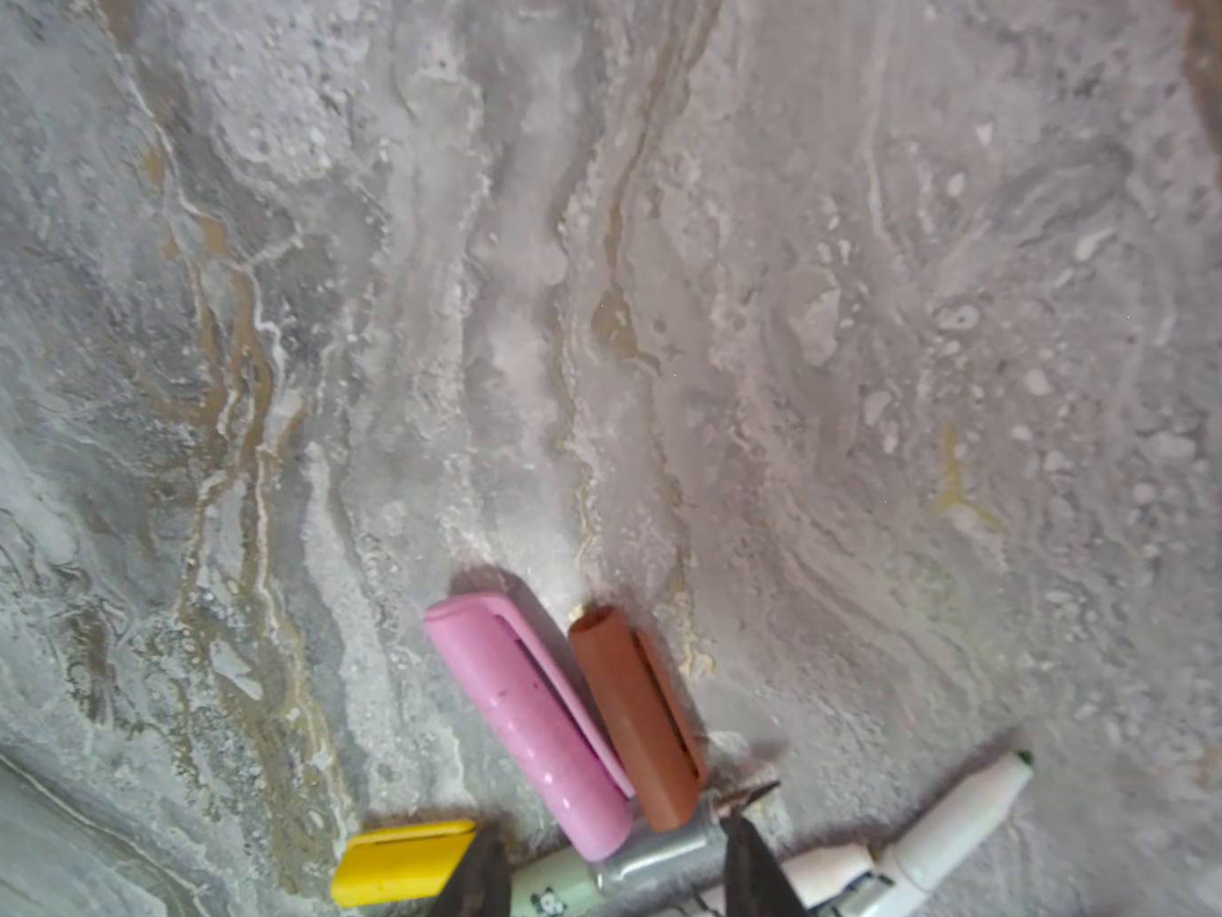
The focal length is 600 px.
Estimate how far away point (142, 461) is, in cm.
13.0
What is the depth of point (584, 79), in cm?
9.5
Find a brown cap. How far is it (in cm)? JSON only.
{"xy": [645, 720], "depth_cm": 11.6}
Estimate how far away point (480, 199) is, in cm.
10.3
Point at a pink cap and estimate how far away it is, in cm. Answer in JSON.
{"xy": [484, 638], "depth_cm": 11.5}
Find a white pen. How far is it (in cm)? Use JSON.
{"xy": [878, 903], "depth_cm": 11.7}
